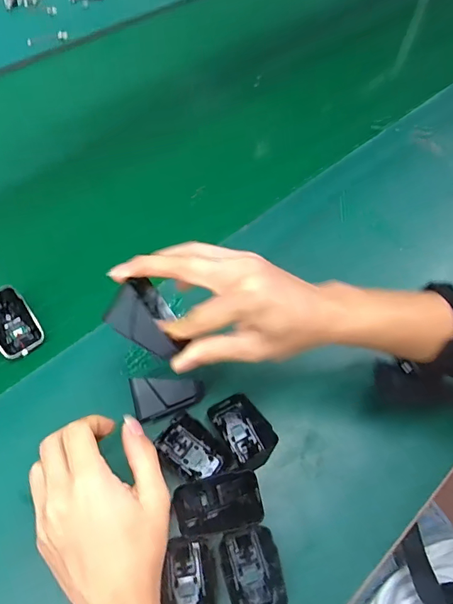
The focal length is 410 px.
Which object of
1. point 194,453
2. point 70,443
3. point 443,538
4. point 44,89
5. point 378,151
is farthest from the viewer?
point 44,89

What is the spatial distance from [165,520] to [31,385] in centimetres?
21.6

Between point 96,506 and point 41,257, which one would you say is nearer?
point 96,506

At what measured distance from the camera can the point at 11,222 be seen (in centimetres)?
81.5

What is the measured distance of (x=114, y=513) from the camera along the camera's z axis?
0.27 metres

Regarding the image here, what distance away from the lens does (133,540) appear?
26.2 cm

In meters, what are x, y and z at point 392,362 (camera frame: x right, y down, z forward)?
(0.150, 0.055, 0.375)

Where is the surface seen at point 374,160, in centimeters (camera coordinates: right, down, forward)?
(23.0, -22.0, 64.3)

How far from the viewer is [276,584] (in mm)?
331

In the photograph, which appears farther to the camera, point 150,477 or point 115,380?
point 115,380

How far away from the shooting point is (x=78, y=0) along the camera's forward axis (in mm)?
809

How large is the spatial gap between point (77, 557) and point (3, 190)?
2.397ft

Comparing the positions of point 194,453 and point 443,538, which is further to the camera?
point 443,538

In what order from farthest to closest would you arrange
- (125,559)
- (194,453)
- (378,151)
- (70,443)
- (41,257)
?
(41,257) → (378,151) → (194,453) → (70,443) → (125,559)

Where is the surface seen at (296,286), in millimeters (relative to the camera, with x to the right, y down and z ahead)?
(50, -11, 296)

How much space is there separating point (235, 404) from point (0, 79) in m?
0.71

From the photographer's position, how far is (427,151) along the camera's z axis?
2.080 feet

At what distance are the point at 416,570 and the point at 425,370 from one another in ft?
0.73

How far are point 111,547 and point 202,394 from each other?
0.537 ft

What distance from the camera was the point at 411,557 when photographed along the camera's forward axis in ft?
1.43

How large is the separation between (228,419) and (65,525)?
0.612 feet

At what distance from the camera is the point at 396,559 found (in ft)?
1.52

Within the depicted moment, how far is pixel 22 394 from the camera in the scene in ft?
1.35
